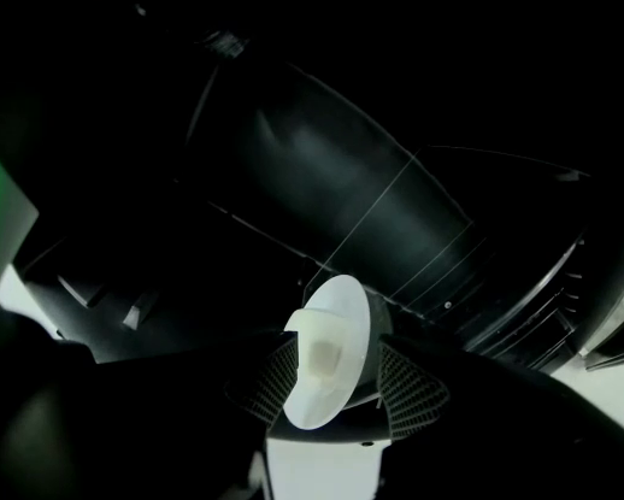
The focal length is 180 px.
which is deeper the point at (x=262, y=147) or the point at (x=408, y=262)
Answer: The point at (x=408, y=262).
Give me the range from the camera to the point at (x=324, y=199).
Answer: Approximately 0.340 m.
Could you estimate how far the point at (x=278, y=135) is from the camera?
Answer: Approximately 0.282 m.
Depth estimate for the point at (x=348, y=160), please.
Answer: Approximately 0.292 m.
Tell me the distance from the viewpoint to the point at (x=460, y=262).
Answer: Approximately 0.381 m.
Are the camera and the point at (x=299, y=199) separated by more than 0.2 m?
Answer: Yes.
